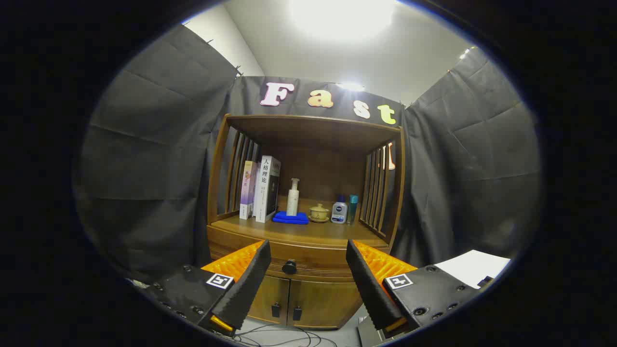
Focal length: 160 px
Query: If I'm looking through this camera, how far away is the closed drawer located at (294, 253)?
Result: It's roughly 35.7 centimetres from the lens.
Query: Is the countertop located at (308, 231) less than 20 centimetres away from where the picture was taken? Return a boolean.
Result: false
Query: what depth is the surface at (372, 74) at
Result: Maybe 186.2 centimetres.
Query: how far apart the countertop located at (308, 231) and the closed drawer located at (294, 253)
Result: About 13.3 centimetres.
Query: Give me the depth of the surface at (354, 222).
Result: 65.7 centimetres.
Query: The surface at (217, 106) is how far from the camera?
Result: Maybe 95.3 centimetres.
